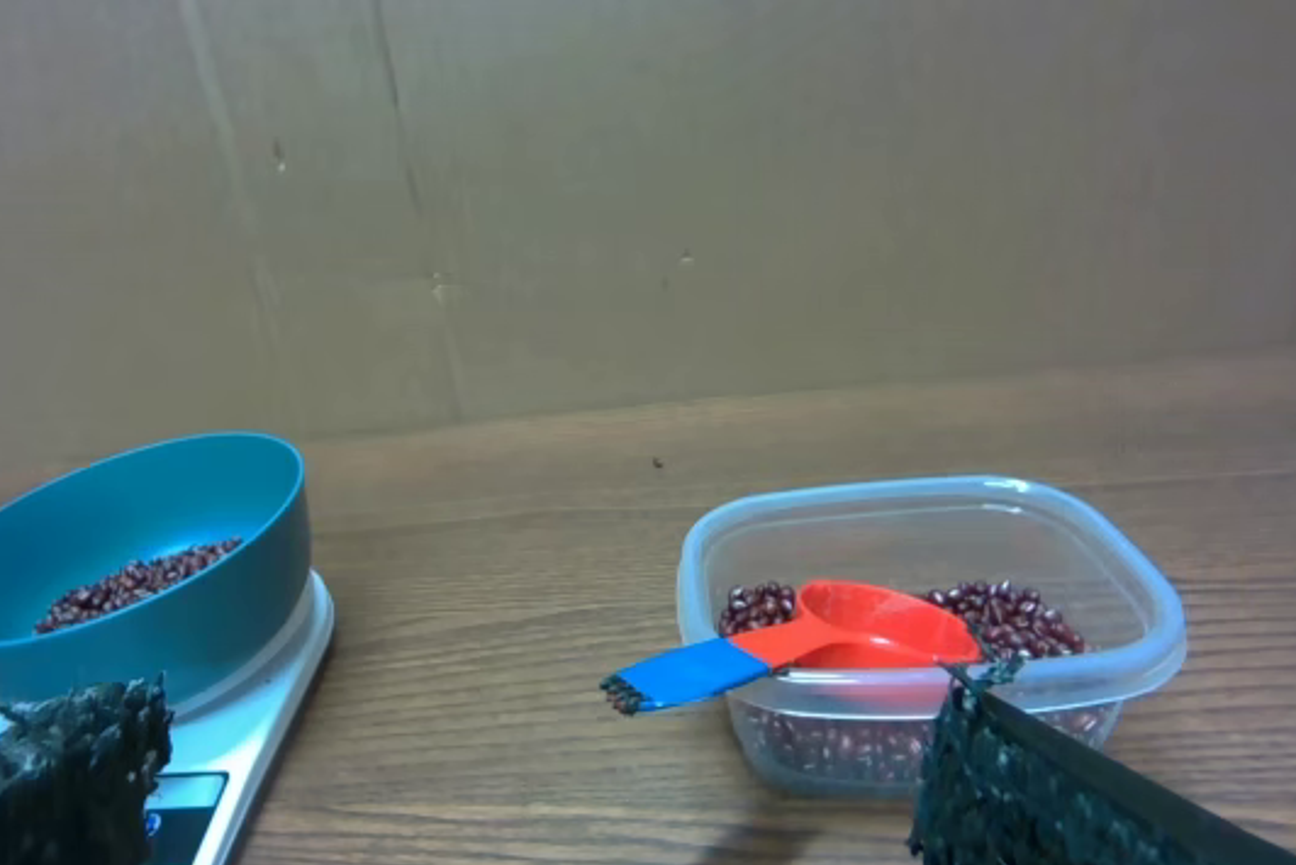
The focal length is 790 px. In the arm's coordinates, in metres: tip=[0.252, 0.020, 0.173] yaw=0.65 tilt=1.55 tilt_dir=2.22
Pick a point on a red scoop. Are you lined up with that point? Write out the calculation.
Red scoop: at (851, 632)
Where the gripper would land if lowered vertically: below the picture
Offset right in the picture ≈ 0.088 m
Offset up in the picture ≈ 0.152 m
Picture right, in the arm's axes = (cos(yaw), sin(yaw)) = (cos(0.65), sin(0.65)) = (0.796, 0.605)
Picture up, in the arm's axes = (-sin(yaw), cos(yaw)) = (-0.605, 0.796)
Move = offset right × picture right + offset up × picture up = 0.088 × (0.796, 0.605) + 0.152 × (-0.605, 0.796) = (-0.022, 0.174) m
Goal = tip + move = (0.252, 0.020) + (-0.022, 0.174) = (0.230, 0.194) m
Length of the move = √((-0.022)² + 0.174²) = 0.175 m
Lined up (within 0.02 m)? 0.175 ≥ 0.02, so no
